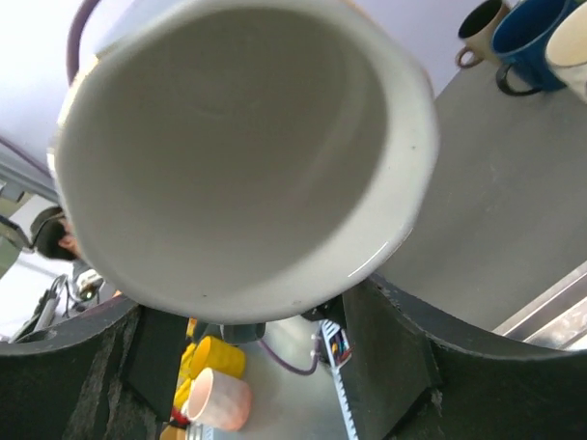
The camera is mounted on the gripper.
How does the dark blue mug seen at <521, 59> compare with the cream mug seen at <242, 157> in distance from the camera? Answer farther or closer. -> Farther.
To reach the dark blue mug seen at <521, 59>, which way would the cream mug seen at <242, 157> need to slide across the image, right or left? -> Right.
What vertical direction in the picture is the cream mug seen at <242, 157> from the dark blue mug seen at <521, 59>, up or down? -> Down.
